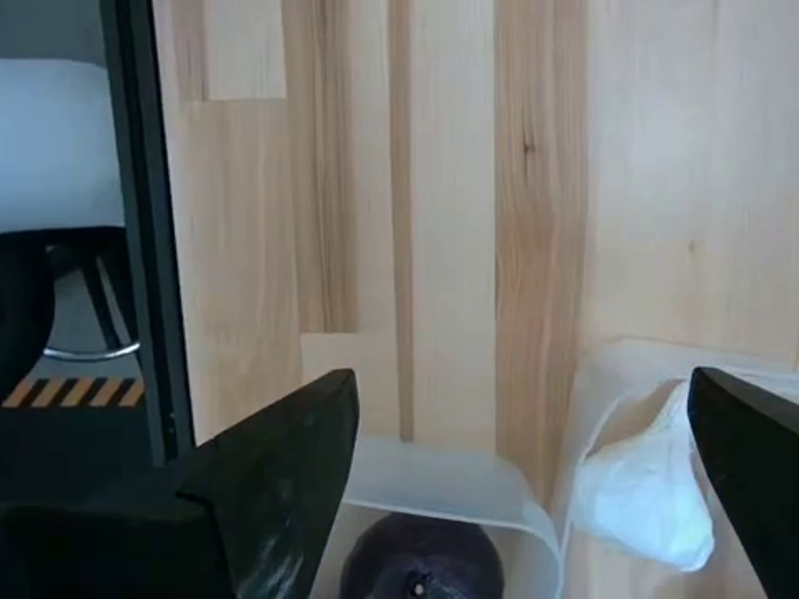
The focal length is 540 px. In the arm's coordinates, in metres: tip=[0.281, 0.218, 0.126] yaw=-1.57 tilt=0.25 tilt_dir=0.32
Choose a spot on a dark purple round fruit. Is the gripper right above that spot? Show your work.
Dark purple round fruit: pixel (421, 558)
Going straight down, the gripper lands at: (520, 310)
Error right in the image ≈ -0.037 m
Error up in the image ≈ -0.093 m
Image right, in the arm's axes = (cos(yaw), sin(yaw)) = (cos(-1.57), sin(-1.57)) = (0.001, -1.000)
Image up, in the arm's axes = (-sin(yaw), cos(yaw)) = (1.000, 0.001)
Move = error right × image right + error up × image up = -0.037 × (0.001, -1.000) + (-0.093) × (1.000, 0.001) = (-0.093, 0.037) m
Target = tip + move = (0.281, 0.218) + (-0.093, 0.037) = (0.188, 0.255) m
Length of the move = √((-0.093)² + 0.037²) = 0.100 m
Lined up (within 0.02 m)? 0.100 ≥ 0.02, so no
